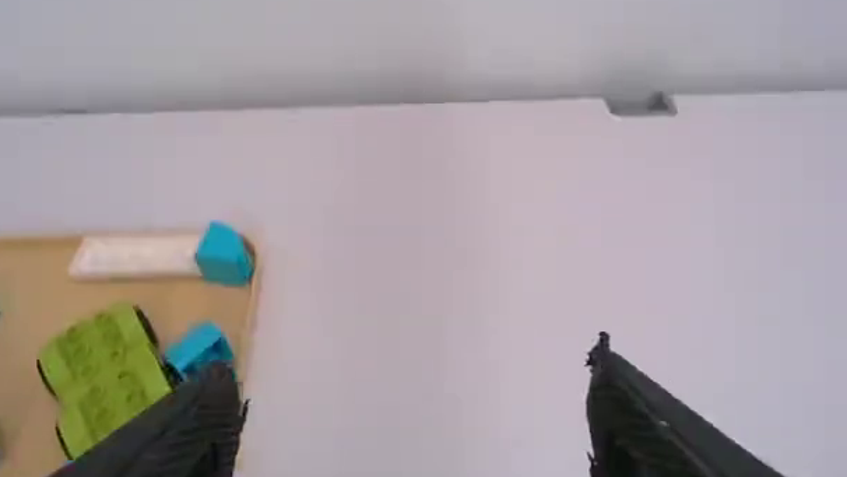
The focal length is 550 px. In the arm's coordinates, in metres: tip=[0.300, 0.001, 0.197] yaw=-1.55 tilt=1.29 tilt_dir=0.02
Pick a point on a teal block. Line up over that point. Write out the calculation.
Teal block: at (225, 253)
Where the gripper would land: below the picture
Offset right in the picture ~ -0.130 m
Offset up in the picture ~ 0.197 m
Picture right, in the arm's axes = (cos(yaw), sin(yaw)) = (cos(-1.55), sin(-1.55)) = (0.021, -1.000)
Picture up, in the arm's axes = (-sin(yaw), cos(yaw)) = (1.000, 0.021)
Move = offset right * picture right + offset up * picture up = -0.130 * (0.021, -1.000) + 0.197 * (1.000, 0.021) = (0.194, 0.134) m
Target = tip + move = (0.300, 0.001) + (0.194, 0.134) = (0.494, 0.135) m
Length of the move = sqrt(0.194**2 + 0.134**2) = 0.236 m
Lined up before the move (within 0.02 m)? 0.236 >= 0.02, so no
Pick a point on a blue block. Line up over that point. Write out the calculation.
Blue block: at (200, 350)
Where the gripper would land: below the picture
Offset right in the picture ~ -0.128 m
Offset up in the picture ~ 0.127 m
Picture right, in the arm's axes = (cos(yaw), sin(yaw)) = (cos(-1.55), sin(-1.55)) = (0.021, -1.000)
Picture up, in the arm's axes = (-sin(yaw), cos(yaw)) = (1.000, 0.021)
Move = offset right * picture right + offset up * picture up = -0.128 * (0.021, -1.000) + 0.127 * (1.000, 0.021) = (0.124, 0.131) m
Target = tip + move = (0.300, 0.001) + (0.124, 0.131) = (0.424, 0.132) m
Length of the move = sqrt(0.124**2 + 0.131**2) = 0.180 m
Lined up before the move (within 0.02 m)? 0.180 >= 0.02, so no
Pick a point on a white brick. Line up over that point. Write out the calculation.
White brick: at (132, 256)
Where the gripper would land: below the picture
Offset right in the picture ~ -0.205 m
Offset up in the picture ~ 0.208 m
Picture right, in the arm's axes = (cos(yaw), sin(yaw)) = (cos(-1.55), sin(-1.55)) = (0.021, -1.000)
Picture up, in the arm's axes = (-sin(yaw), cos(yaw)) = (1.000, 0.021)
Move = offset right * picture right + offset up * picture up = -0.205 * (0.021, -1.000) + 0.208 * (1.000, 0.021) = (0.204, 0.209) m
Target = tip + move = (0.300, 0.001) + (0.204, 0.209) = (0.504, 0.210) m
Length of the move = sqrt(0.204**2 + 0.209**2) = 0.292 m
Lined up before the move (within 0.02 m)? 0.292 >= 0.02, so no
